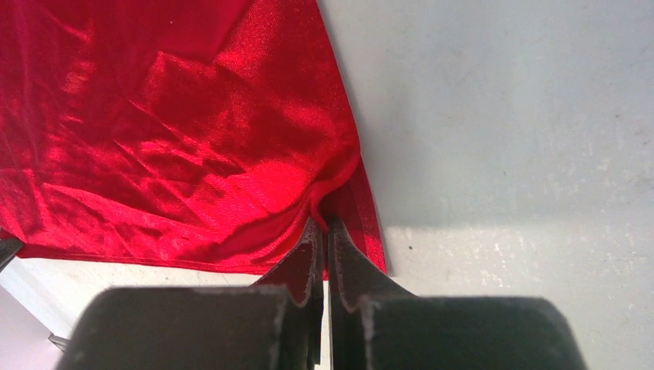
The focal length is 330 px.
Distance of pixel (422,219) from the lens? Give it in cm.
13.1 centimetres
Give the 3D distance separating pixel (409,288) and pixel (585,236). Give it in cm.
7.4 centimetres
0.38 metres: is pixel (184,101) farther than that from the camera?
nope
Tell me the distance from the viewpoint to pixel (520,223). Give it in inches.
4.5 inches
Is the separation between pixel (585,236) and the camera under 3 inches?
nope
